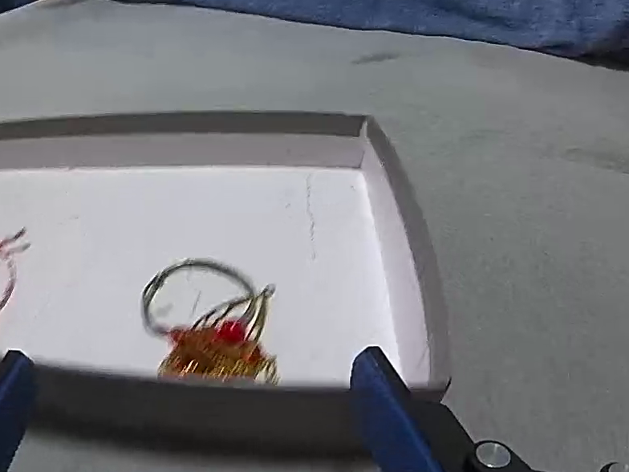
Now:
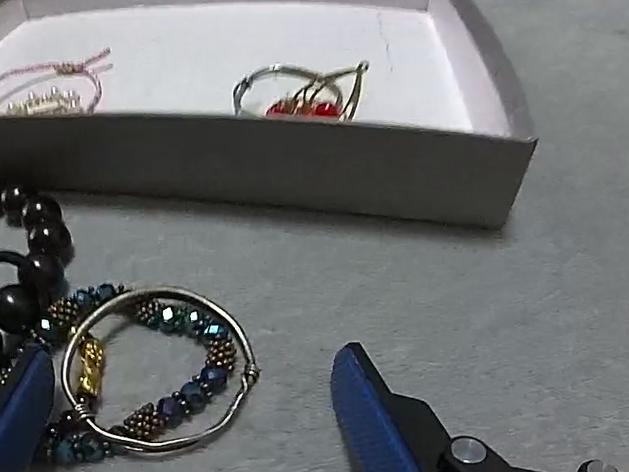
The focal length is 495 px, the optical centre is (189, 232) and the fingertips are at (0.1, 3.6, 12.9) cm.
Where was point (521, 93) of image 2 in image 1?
[444, 312]
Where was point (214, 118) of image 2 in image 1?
[110, 376]
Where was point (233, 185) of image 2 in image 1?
[128, 427]
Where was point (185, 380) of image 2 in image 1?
out of view
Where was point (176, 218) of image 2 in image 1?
[77, 448]
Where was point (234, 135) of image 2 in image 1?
[129, 391]
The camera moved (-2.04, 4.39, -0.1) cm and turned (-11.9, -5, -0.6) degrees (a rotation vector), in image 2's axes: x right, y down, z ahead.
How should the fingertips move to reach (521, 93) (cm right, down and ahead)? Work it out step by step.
Match in image 1: (444, 312)
Lens distortion: too large to triangulate
Depth by eye ~ 13.5 cm
Right of the camera ~ 11.3 cm
Down from the camera ~ -4.7 cm
From the fingertips = (right, down, depth) - fingertips = (11.3, -4.7, 13.5) - (0.1, 3.6, 12.9) = (11.2, -8.3, 0.6) cm
Would the fingertips close on that exact spot? no
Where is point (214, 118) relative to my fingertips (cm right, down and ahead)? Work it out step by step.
Match in image 1: (110, 376)
Lens distortion: small
With the camera's turn undone = (110, 376) rotated by (11.9, 5, 0.6) degrees = (155, 268)
Disparity in y = 268 - 118 = 150 px
Pixels from centre = 268 - 232 = 36 px
Depth = (focal length * move down - pixels from centre * move ahead) / disparity = (495 * 4.39 - 36 * (-0.1)) / 150 = (2173.05 - (-3.6)) / 150 = 2176.65 / 150 = 14.5 cm
Right of the camera = (x - centre x) * depth / focal length = (214 - 189) * 14.5 / 495 = 0.7 cm
Down from the camera = (y - centre y) * depth / focal length = (118 - 232) * 14.5 / 495 = -3.3 cm
From the fingertips = (right, down, depth) - fingertips = (0.7, -3.3, 14.5) - (0.1, 3.6, 12.9) = (0.6, -6.9, 1.6) cm
Would the fingertips close on that exact spot? no
